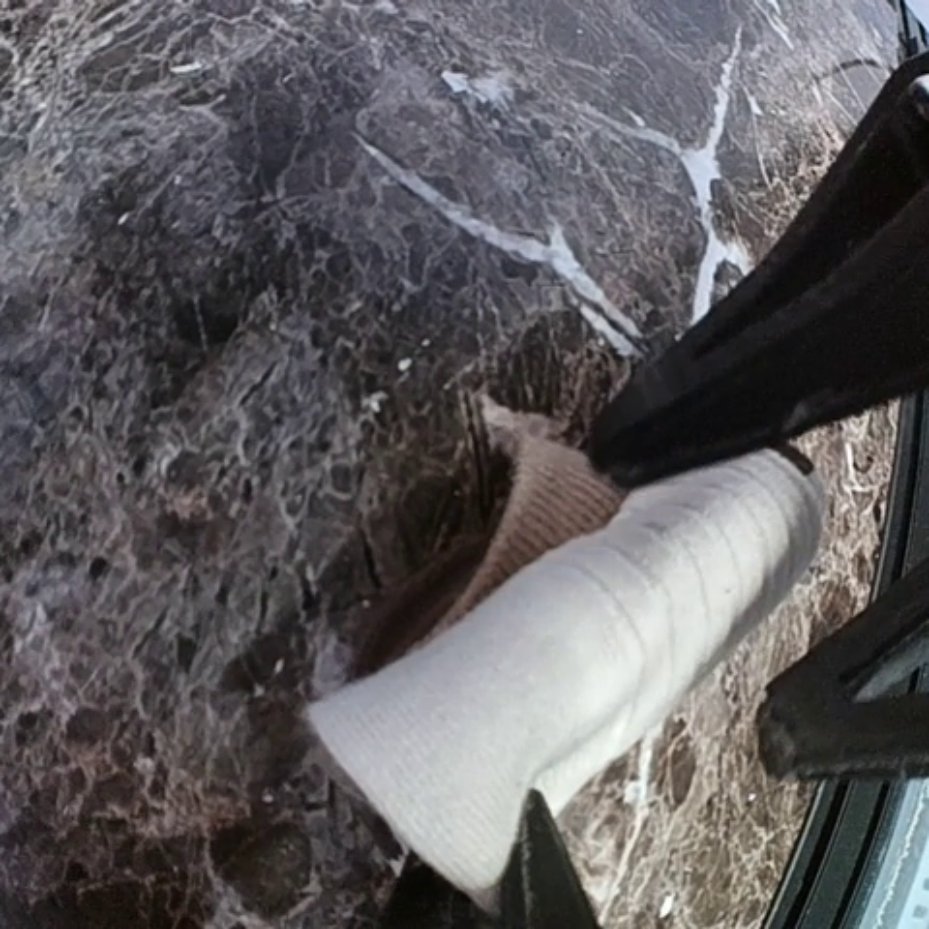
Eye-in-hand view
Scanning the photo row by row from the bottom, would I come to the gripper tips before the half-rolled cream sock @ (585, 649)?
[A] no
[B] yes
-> B
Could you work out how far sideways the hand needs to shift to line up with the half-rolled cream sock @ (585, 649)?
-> 1.2 centimetres right
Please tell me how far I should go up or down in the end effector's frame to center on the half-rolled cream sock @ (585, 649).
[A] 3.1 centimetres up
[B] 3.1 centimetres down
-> A
